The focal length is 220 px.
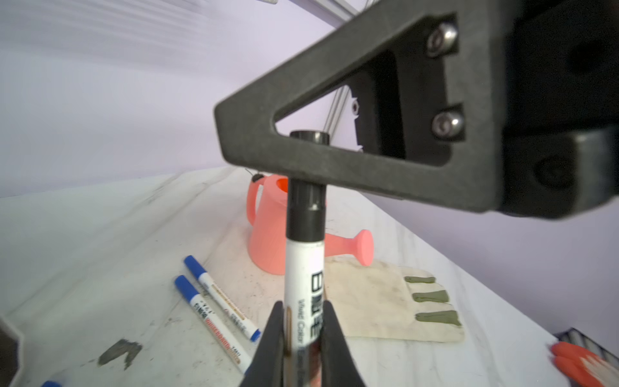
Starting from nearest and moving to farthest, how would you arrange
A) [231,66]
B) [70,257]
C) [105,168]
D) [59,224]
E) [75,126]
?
[70,257] → [59,224] → [75,126] → [105,168] → [231,66]

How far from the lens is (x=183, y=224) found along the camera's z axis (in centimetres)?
35.3

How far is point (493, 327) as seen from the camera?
1.288 ft

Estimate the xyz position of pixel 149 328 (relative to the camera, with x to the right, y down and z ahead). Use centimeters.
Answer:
(-16.5, 13.8, 23.3)

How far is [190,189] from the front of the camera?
0.42m

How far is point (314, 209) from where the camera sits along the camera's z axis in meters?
0.07

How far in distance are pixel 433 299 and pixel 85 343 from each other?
474 millimetres

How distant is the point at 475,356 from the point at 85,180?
0.66 meters

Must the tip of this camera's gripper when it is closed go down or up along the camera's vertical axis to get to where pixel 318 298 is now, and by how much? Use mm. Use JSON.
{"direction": "up", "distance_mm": 18}

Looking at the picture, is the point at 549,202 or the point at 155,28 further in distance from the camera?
the point at 155,28

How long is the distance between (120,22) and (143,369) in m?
0.39

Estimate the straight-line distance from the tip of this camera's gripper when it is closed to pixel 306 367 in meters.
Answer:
0.03

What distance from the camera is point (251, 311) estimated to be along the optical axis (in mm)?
283

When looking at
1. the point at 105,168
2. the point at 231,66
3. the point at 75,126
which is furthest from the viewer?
the point at 231,66

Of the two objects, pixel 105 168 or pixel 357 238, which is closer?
pixel 357 238

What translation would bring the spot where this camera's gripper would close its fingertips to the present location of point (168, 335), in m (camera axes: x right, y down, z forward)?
(-0.145, 0.095, 0.140)

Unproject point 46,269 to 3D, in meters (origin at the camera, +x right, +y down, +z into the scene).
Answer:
(-0.290, 0.083, 0.244)

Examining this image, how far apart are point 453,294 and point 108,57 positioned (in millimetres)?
684

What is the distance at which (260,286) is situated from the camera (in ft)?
1.02

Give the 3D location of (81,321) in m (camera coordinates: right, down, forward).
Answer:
(-0.225, 0.124, 0.220)

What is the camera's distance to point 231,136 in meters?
0.06

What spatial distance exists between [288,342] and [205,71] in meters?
0.44

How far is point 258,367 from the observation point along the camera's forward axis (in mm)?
55

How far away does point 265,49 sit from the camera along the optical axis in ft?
1.48

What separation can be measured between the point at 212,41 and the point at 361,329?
490mm

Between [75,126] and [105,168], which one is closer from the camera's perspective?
[75,126]

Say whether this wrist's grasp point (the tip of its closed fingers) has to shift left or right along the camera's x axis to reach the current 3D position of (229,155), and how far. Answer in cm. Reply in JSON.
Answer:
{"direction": "left", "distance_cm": 2.0}
